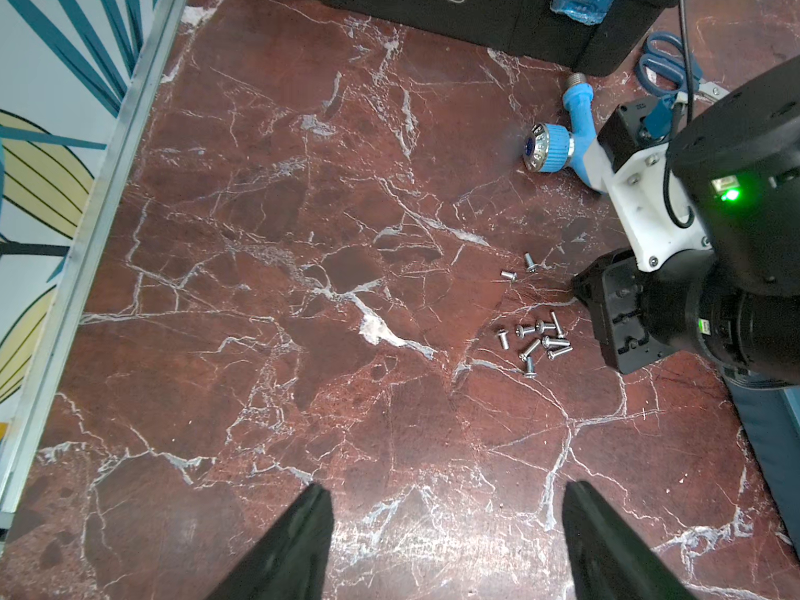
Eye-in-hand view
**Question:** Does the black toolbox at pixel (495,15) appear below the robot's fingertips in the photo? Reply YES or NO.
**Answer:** NO

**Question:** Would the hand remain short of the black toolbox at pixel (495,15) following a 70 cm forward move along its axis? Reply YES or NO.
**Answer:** NO

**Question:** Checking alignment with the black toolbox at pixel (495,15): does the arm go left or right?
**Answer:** Right

